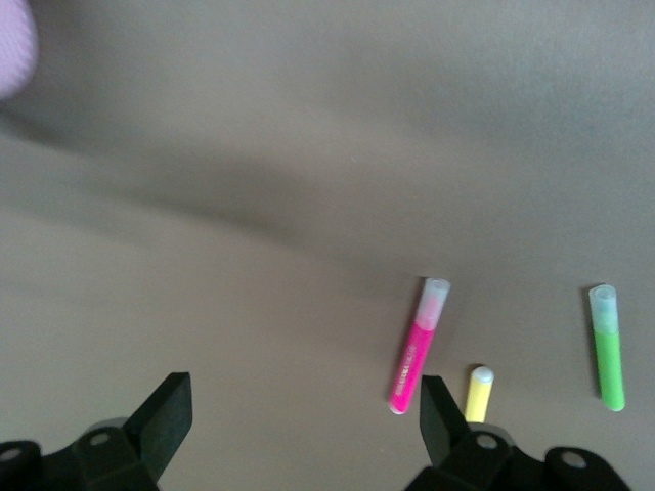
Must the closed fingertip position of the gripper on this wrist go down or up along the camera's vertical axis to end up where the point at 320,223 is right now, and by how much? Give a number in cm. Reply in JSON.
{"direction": "up", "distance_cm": 7.9}

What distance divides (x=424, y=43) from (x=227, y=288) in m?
0.191

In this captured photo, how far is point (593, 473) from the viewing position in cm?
9.1

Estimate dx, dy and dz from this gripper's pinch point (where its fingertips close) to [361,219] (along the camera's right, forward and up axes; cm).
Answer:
(3.0, 8.0, 8.1)

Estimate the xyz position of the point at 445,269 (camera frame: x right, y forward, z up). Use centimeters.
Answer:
(7.7, 26.4, -1.3)

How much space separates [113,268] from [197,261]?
5.8 cm

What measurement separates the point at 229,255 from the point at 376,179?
10.6cm

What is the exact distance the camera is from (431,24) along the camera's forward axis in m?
0.188

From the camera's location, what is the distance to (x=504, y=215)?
242 mm

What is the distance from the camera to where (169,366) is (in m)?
0.315

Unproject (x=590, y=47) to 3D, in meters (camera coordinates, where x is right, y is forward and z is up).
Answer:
(0.127, 0.193, 0.099)

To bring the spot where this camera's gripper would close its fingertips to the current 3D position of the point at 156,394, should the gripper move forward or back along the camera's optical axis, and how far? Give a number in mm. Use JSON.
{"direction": "back", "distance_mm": 33}

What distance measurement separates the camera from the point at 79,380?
0.325 metres

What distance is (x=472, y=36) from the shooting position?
19.0 cm

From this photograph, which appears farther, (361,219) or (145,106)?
(361,219)

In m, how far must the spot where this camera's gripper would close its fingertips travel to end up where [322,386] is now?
0.170

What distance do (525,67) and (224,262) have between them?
206mm

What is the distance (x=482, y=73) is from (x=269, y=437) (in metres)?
0.338

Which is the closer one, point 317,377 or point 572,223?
point 572,223

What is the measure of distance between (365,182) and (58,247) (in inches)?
7.97

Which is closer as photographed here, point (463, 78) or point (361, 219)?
point (463, 78)

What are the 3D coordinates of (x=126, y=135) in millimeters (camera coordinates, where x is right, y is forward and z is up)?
(-112, 217, 63)

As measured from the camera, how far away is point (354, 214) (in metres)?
0.243

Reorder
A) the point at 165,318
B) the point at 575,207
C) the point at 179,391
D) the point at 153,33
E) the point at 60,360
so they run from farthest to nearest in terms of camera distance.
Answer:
the point at 60,360
the point at 165,318
the point at 575,207
the point at 153,33
the point at 179,391

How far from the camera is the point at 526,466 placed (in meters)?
0.102

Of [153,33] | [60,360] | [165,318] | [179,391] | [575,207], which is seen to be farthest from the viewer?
[60,360]

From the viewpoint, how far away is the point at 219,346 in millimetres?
303
